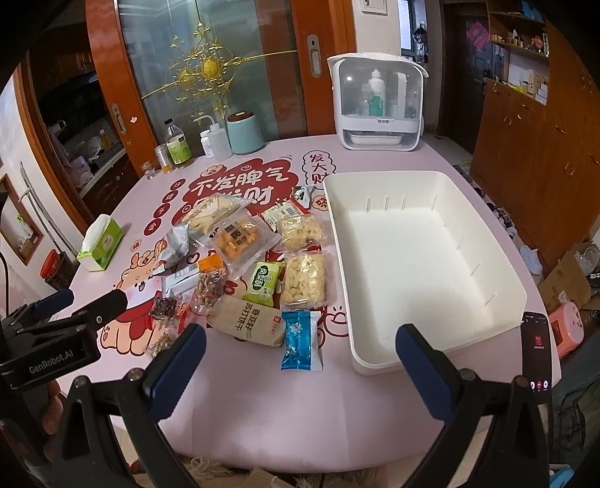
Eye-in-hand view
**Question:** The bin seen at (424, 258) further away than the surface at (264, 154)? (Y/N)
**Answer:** N

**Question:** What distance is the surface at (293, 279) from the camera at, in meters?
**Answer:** 0.324m

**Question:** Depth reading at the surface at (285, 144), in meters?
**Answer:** 0.708m

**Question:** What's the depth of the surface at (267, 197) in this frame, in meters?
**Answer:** 0.509m

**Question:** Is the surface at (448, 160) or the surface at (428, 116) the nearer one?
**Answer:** The surface at (448, 160)

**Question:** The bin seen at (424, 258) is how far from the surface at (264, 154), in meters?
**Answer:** 0.570m

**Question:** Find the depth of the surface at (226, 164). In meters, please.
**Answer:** 0.666m

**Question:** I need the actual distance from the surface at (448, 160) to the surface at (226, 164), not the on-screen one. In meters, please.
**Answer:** 2.400m

